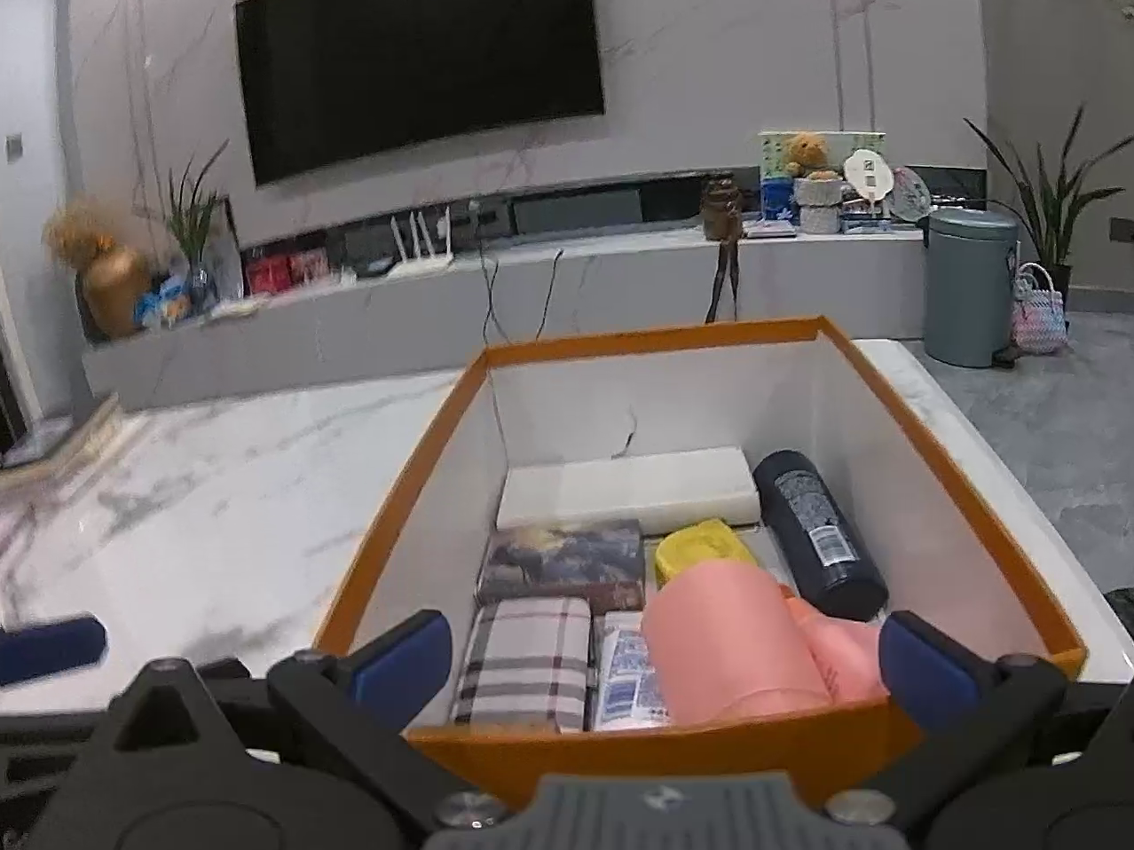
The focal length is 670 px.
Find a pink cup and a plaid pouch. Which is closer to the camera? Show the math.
Pink cup: pixel (729, 653), depth ≈ 22.9 cm
Plaid pouch: pixel (527, 657), depth ≈ 29.1 cm
Comparison: 22.9 < 29.1
Closer: pink cup
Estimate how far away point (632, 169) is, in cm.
188.4
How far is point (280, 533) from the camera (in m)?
0.44
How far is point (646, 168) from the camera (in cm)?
188.4
